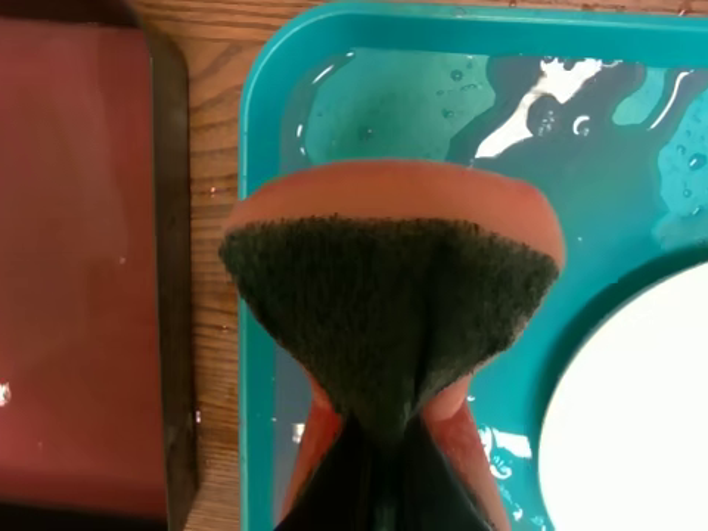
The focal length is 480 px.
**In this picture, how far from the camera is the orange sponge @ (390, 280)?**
around 7.3 centimetres

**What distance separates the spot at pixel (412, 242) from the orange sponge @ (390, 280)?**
around 0.7 centimetres

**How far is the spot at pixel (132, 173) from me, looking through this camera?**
around 23.0 centimetres

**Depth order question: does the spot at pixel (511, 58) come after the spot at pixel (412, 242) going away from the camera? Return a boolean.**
true

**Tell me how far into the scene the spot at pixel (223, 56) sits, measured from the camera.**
around 21.3 centimetres

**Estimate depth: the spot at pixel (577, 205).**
around 20.3 centimetres

